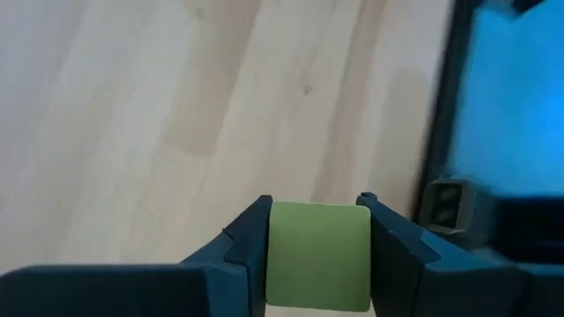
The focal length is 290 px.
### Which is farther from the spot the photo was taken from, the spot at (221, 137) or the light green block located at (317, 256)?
That would be the spot at (221, 137).

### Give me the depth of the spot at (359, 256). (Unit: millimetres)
80 millimetres, roughly.

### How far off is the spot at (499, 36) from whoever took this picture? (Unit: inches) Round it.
12 inches.

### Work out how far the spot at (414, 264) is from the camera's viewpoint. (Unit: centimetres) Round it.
6 centimetres, roughly.

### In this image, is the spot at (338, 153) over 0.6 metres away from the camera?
nope

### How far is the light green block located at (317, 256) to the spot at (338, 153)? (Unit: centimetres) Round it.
19 centimetres

